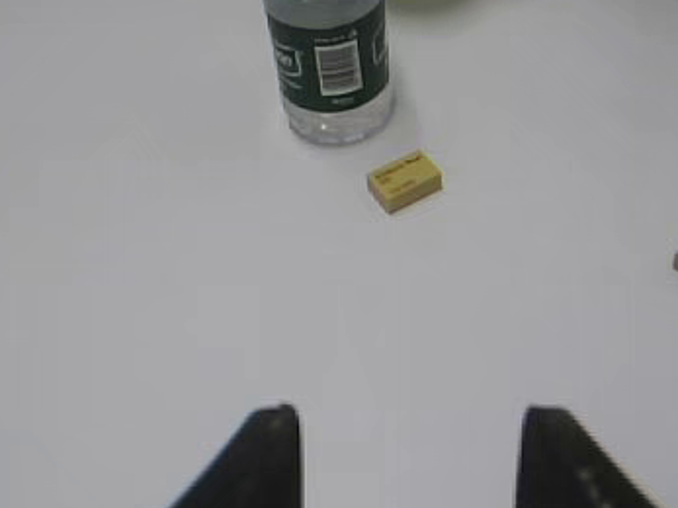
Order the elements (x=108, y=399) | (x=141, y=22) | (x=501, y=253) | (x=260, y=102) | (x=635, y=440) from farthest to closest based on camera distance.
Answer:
(x=141, y=22) > (x=260, y=102) > (x=501, y=253) > (x=108, y=399) > (x=635, y=440)

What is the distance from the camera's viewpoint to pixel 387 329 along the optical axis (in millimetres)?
423

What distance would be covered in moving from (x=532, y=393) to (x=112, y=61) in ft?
1.060

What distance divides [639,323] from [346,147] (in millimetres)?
177

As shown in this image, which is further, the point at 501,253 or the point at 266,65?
the point at 266,65

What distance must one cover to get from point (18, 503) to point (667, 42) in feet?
1.332

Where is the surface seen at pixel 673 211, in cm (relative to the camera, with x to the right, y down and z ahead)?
(16.0, -2.0, 45.3)

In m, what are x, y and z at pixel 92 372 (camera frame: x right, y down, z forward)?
(-0.106, 0.051, 0.423)

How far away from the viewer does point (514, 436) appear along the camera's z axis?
0.383 m

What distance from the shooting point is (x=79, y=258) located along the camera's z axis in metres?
0.467

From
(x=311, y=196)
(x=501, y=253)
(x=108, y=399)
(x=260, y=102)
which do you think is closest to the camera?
(x=108, y=399)

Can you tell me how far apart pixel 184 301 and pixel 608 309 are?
19.1cm

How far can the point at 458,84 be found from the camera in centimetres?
52.6

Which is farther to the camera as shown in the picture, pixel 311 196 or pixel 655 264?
pixel 311 196

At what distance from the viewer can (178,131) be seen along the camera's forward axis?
0.522 m

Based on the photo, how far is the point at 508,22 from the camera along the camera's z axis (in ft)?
1.833

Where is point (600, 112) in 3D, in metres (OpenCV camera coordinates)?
(0.139, -0.075, 0.502)

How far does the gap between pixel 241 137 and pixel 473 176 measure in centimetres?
12.7

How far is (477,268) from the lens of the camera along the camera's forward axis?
0.441 meters

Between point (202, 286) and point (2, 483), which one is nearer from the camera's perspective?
point (2, 483)

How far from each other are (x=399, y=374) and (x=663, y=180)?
170 millimetres

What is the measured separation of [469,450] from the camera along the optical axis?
0.382 metres

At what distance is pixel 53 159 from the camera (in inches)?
20.31
